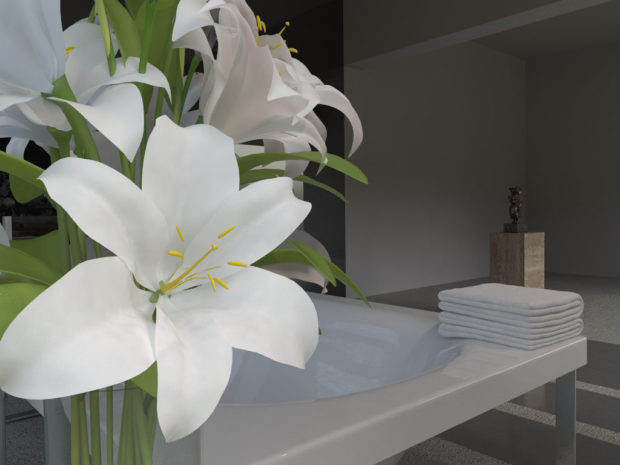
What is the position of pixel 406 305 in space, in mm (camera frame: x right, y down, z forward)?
(899, 729, 4997)

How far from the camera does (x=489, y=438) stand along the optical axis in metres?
2.07

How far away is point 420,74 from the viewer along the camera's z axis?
608 centimetres

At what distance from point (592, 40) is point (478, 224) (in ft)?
8.89

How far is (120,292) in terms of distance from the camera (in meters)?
0.33

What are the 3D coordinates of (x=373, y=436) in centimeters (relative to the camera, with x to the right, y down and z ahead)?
(12, 38, 98)

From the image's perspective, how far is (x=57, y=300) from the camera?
0.28 metres

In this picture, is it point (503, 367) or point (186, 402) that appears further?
point (503, 367)

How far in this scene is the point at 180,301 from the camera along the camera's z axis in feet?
1.30

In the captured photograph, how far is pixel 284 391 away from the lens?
218 centimetres

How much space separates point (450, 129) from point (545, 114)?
1.91 m

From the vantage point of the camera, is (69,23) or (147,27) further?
(69,23)

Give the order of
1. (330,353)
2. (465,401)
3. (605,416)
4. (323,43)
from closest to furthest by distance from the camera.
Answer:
(465,401)
(330,353)
(605,416)
(323,43)

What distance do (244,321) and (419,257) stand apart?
19.4ft

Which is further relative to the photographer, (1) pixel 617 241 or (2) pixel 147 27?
(1) pixel 617 241

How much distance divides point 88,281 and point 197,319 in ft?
0.26

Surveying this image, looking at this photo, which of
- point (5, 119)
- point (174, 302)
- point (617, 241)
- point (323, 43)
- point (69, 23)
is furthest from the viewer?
point (617, 241)

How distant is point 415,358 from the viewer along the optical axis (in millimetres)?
1789

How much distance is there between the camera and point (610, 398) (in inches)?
98.1

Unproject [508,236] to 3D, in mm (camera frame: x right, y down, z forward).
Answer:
(1549, 72, 4183)

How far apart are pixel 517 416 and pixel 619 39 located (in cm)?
622

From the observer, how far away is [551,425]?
2.19 metres

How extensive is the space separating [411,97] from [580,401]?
4.18 m
